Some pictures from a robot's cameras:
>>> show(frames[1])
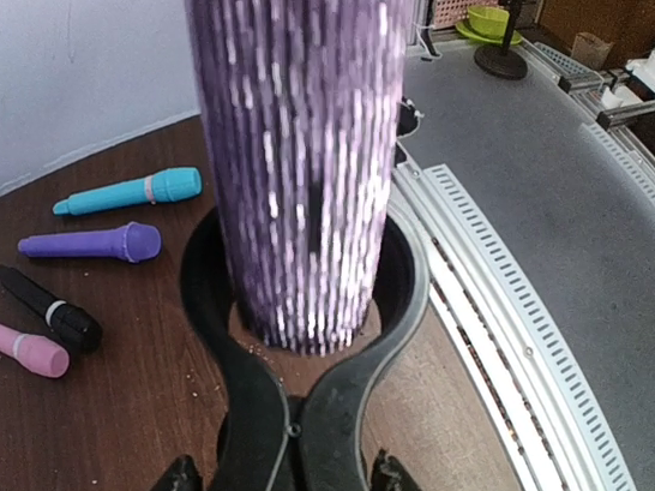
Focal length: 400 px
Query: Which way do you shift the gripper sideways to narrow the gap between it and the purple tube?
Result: Left.
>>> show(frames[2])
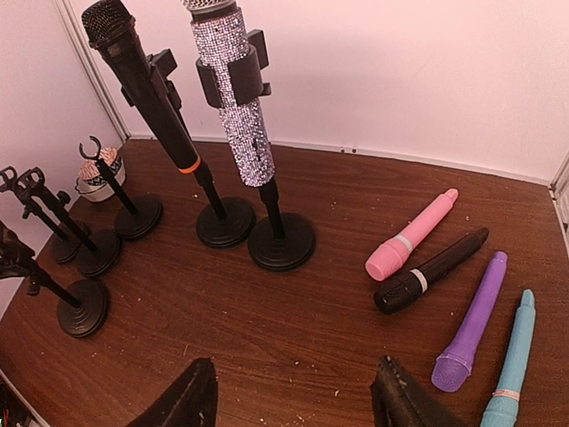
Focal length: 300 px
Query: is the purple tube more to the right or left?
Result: Right.
